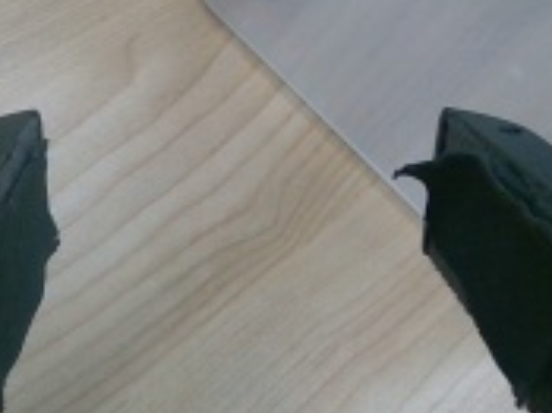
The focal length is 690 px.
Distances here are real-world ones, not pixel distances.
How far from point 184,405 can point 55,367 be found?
1.33 inches

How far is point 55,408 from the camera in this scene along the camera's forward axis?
0.16m

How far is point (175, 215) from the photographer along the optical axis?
194 millimetres

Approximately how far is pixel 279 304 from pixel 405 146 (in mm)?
58

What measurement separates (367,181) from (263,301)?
5.3cm

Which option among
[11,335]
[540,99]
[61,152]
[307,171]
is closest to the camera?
[11,335]

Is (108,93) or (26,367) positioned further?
(108,93)

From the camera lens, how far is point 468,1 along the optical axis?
16.0cm

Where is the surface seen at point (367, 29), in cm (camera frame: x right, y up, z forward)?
(2.4, 4.8, 18.7)

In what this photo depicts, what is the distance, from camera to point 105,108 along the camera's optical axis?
0.20m

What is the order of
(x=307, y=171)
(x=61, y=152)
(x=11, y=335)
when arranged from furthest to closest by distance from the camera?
(x=307, y=171) → (x=61, y=152) → (x=11, y=335)

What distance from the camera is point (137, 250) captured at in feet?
0.61

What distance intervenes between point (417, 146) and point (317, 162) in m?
0.03

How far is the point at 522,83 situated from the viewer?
0.16m

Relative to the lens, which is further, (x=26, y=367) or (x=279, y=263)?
(x=279, y=263)

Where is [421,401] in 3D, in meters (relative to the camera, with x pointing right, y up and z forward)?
(0.038, -0.053, 0.193)

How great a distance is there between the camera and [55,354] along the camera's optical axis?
0.17m

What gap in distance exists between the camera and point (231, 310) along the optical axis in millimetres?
187

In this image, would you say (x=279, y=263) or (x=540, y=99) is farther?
(x=279, y=263)

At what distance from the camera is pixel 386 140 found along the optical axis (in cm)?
20.7

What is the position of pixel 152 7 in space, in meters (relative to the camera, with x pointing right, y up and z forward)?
(-0.041, 0.066, 0.222)

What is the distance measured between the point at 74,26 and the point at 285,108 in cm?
7.3

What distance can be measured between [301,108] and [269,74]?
0.052ft
